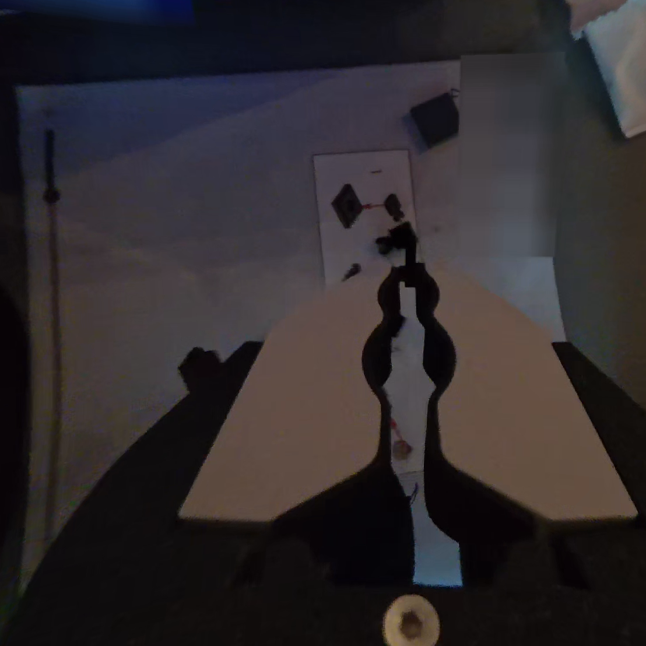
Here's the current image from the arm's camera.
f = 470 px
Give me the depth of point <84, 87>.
approximately 18.1 centimeters
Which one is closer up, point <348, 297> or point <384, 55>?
point <348, 297>
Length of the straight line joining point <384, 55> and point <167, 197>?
approximately 9.4 centimeters
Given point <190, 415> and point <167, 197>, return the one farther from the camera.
point <167, 197>
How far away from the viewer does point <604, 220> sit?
approximately 15.6 centimeters
